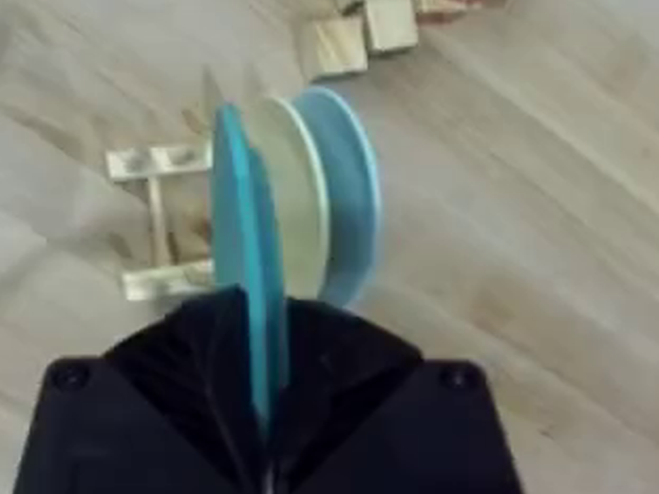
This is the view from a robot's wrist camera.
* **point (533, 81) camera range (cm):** 52.1
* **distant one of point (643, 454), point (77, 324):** point (643, 454)
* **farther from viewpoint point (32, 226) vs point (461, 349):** point (461, 349)
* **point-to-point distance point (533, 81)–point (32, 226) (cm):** 32.9
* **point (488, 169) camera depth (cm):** 51.0
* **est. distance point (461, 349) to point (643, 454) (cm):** 16.1
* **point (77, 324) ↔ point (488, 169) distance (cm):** 27.5
